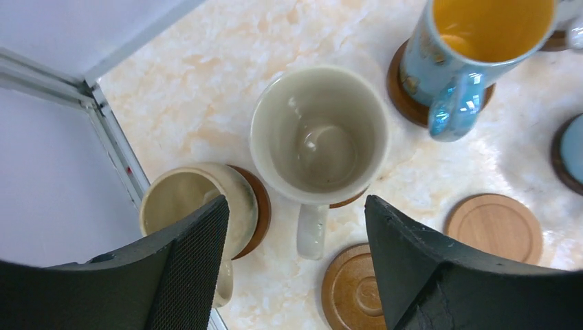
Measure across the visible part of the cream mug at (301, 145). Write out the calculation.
Actual size ≈ 9.0 cm
Edges: (254, 114), (365, 189)
Size in pixels = sqrt((365 - 254)^2 + (189 - 114)^2) = 134 px
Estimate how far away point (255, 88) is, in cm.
35.9
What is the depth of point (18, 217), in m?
0.262
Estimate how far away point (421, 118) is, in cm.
31.4
